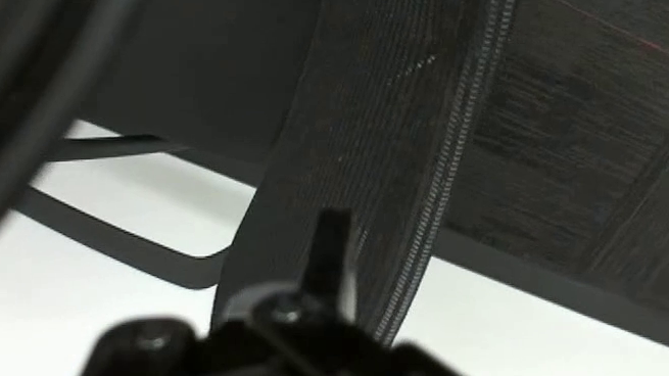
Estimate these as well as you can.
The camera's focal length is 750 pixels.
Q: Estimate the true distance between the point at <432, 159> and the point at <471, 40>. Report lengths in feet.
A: 0.2 ft
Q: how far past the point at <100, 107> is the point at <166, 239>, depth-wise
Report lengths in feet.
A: 1.1 ft
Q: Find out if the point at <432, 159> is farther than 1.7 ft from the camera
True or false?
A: false
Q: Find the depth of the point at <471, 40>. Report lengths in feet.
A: 1.0 ft
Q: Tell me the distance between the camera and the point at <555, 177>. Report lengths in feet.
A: 4.8 ft
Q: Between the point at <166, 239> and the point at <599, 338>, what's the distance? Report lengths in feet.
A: 3.0 ft
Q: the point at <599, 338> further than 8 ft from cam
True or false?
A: false
